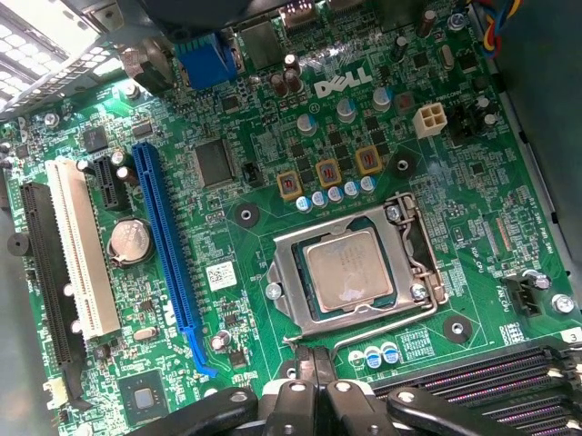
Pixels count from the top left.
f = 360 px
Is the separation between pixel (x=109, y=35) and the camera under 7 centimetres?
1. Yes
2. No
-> 2. No
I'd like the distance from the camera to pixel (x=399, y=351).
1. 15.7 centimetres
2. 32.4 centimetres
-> 1. 15.7 centimetres
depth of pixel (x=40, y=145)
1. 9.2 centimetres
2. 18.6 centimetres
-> 2. 18.6 centimetres
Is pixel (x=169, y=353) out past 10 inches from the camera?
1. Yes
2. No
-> 2. No
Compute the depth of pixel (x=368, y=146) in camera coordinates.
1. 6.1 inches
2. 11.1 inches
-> 1. 6.1 inches
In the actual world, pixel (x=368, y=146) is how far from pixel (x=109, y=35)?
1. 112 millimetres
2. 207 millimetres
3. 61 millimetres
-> 1. 112 millimetres
